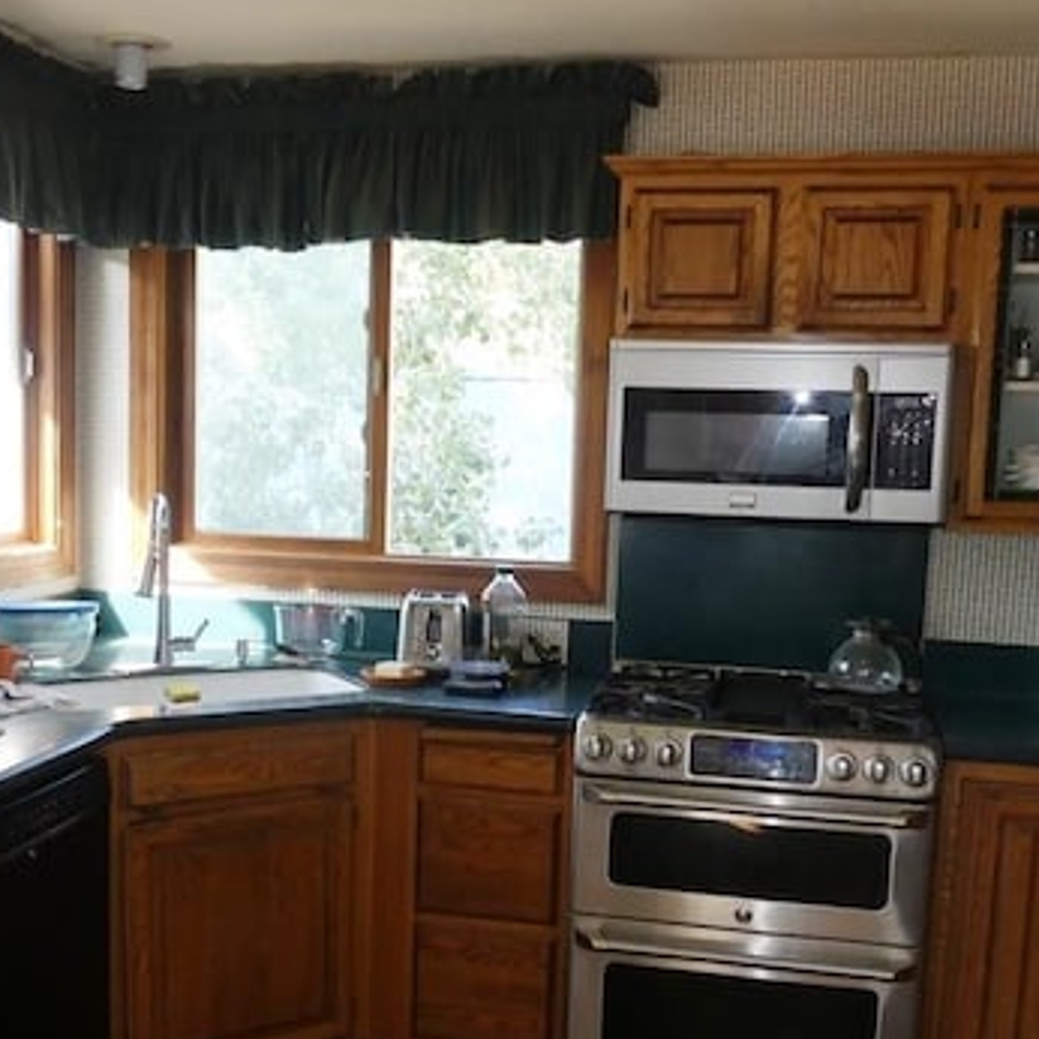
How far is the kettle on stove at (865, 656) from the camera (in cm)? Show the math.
Opposite edges: (826, 669), (903, 669)
Real span ≈ 18.1 cm
Span in pixels = 903 - 826 = 77 px
Focal length ≈ 1420 px
Depth = focal length × real span / span in pixels = 1420 × 18.1 / 77 = 333.8 cm
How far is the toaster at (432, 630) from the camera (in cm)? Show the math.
Opposite edges: (432, 592), (432, 669)
Real span ≈ 19.0 cm
Span in pixels = 669 - 592 = 77 px
Depth = focal length × real span / span in pixels = 1420 × 19.0 / 77 = 350.4 cm
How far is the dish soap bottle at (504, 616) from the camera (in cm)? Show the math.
Opposite edges: (499, 567), (513, 667)
Real span ≈ 25.6 cm
Span in pixels = √((513 - 499)² + (667 - 567)²) = 101 px
Depth = focal length × real span / span in pixels = 1420 × 25.6 / 101 = 359.9 cm
